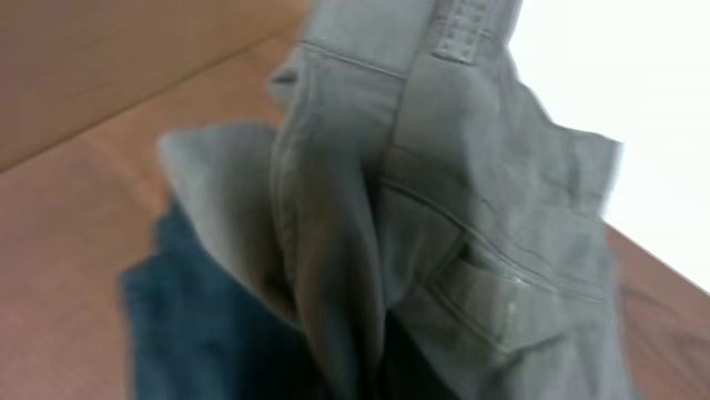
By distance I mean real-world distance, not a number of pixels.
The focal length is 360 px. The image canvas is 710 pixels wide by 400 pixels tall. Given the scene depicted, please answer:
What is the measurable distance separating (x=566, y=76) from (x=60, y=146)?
1.677ft

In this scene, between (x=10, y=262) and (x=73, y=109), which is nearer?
(x=10, y=262)

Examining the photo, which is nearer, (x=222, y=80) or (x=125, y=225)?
(x=125, y=225)

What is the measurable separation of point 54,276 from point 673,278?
651 mm

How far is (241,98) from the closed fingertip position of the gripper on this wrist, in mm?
387

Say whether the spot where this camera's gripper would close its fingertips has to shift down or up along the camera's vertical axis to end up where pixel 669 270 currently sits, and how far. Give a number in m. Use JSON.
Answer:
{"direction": "down", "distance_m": 0.054}

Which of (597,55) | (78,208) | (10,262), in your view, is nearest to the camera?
(10,262)

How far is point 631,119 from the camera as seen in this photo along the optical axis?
36.5 centimetres

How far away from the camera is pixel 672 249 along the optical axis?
421 millimetres

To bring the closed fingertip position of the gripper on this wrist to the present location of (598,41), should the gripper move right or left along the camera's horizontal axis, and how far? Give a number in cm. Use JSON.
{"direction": "right", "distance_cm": 23.3}

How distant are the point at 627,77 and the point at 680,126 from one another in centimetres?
6.9

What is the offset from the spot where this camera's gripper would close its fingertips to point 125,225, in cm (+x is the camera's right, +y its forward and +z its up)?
(-20.2, 21.8, 1.2)

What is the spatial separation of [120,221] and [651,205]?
550mm

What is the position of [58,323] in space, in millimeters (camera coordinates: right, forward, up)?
(-221, 264, -91)

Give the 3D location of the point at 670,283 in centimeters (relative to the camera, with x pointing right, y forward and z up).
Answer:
(38.3, 43.6, -10.2)

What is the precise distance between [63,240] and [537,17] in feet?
1.584

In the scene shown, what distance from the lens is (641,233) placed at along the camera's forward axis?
0.431 metres

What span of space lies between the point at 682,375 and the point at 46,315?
23.22 inches

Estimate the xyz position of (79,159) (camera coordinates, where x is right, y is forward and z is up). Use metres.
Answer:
(-0.264, 0.338, 0.039)

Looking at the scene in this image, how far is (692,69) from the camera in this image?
316 mm

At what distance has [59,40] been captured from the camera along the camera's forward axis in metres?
0.342

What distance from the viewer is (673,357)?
38.2 centimetres

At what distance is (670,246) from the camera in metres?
0.420

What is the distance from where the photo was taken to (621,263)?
432 millimetres

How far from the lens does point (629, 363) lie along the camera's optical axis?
14.29 inches

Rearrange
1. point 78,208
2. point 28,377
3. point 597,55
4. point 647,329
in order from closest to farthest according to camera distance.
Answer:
point 28,377, point 78,208, point 597,55, point 647,329
